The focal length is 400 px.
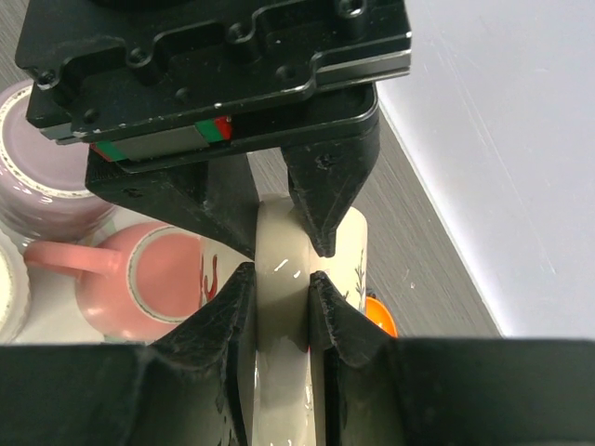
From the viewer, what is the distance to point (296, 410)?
0.433 ft

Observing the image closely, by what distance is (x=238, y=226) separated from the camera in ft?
0.438

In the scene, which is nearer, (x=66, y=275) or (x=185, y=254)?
(x=185, y=254)

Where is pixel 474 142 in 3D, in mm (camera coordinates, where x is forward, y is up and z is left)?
(494, 98, -217)

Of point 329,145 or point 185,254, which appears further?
point 185,254

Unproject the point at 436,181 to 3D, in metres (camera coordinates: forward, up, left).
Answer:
(0.556, 0.057, -0.191)

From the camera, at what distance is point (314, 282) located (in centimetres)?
12.3

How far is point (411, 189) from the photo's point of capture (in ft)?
1.741

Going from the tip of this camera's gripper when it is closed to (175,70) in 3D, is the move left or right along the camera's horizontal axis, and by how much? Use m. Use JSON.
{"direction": "left", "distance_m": 0.020}

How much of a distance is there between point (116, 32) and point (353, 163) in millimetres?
57

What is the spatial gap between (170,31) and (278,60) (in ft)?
0.072

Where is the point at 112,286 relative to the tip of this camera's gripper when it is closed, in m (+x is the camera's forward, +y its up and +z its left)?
(0.072, -0.016, 0.098)

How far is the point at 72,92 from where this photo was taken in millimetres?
83

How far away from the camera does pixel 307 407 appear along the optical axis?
0.132 metres

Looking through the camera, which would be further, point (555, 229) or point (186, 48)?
point (555, 229)

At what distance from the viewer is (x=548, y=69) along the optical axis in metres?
0.406

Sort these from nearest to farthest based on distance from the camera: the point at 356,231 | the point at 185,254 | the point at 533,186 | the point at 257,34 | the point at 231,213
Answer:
the point at 257,34, the point at 231,213, the point at 356,231, the point at 185,254, the point at 533,186

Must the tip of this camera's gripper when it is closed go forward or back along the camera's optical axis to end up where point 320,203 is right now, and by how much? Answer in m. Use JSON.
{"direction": "back", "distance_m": 0.036}

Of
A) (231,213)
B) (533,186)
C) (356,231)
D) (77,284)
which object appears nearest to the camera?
(231,213)

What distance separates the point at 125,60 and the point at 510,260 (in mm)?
571

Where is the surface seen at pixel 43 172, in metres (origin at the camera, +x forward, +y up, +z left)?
(0.216, 0.028, 0.139)

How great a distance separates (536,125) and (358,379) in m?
0.485

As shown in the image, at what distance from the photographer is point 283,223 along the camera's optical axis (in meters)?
0.136

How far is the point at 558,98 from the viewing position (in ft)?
1.356

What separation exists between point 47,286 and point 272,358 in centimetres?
22.5

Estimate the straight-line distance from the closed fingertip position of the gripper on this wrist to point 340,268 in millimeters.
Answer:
39

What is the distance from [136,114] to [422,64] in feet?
1.569
